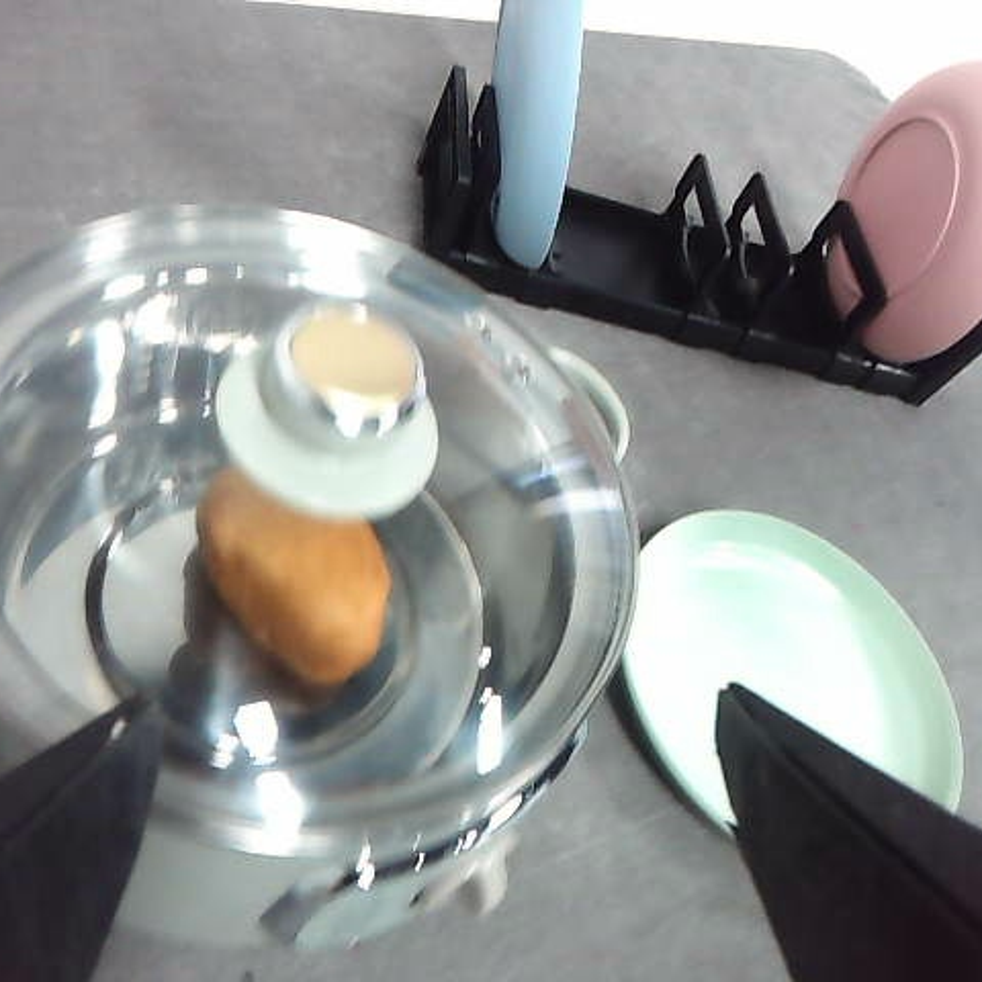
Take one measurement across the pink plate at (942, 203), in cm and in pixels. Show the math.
Actual span ≈ 17.6 cm
Opposite edges: (931, 73), (963, 335)
Span in pixels = sqrt((963 - 931)^2 + (335 - 73)^2) = 264 px
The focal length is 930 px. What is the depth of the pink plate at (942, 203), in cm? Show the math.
Distance = focal length * actual span / span in pixels = 930 * 17.6 / 264 = 62.0 cm
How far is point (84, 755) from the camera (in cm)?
10.5
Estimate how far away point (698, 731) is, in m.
0.477
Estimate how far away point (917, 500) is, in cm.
65.4
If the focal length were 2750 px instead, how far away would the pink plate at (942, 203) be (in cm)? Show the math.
Distance = focal length * actual span / span in pixels = 2750 * 17.6 / 264 = 183.3 cm
